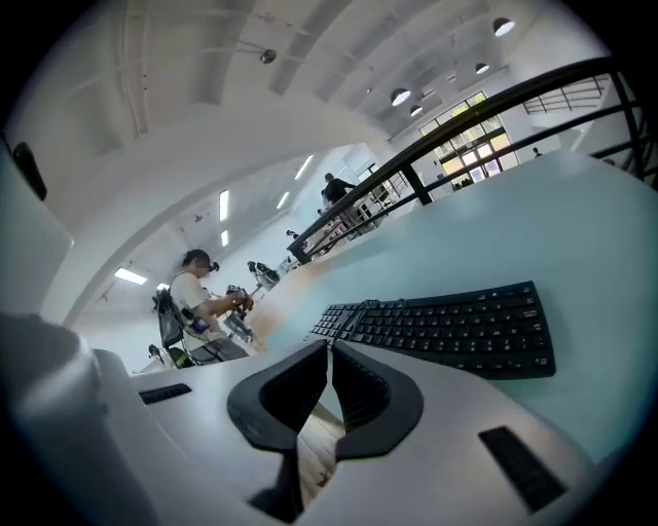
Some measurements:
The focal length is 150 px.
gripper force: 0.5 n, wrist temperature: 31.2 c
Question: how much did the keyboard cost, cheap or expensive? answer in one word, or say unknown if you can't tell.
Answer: unknown

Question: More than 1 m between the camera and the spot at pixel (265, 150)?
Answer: yes

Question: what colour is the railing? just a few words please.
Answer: it's black.

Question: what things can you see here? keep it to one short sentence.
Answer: there's a keyboard on a table, a black railing, a few people, ceiling lights, windows and the gripper's black jaws.

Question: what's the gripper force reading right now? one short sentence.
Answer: the gripper force is reading 0.5 n.

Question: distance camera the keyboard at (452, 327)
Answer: Approximately 0.16 m.

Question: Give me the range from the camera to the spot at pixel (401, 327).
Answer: It's roughly 0.22 m from the lens.

